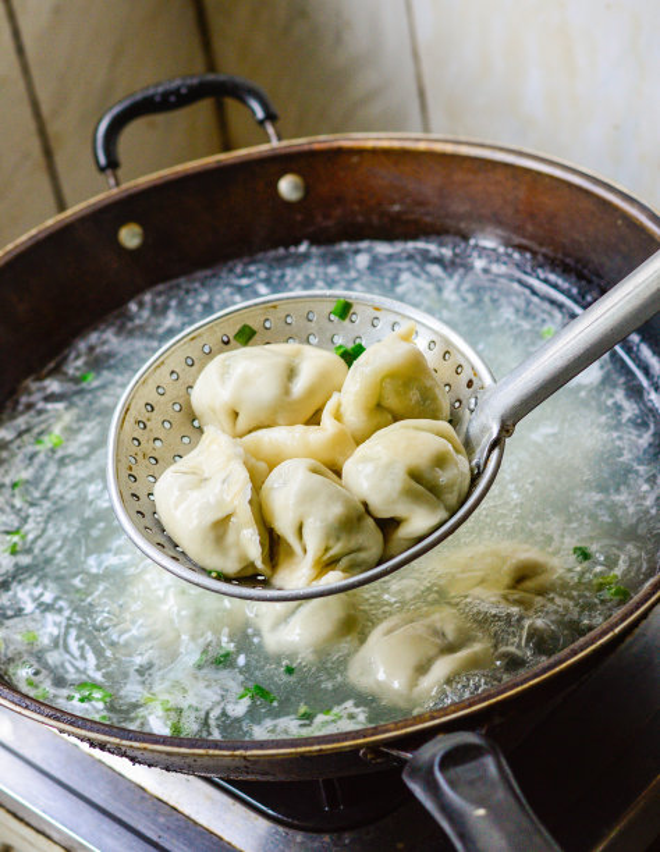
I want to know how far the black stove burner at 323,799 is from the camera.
Somewhere near 19 inches.
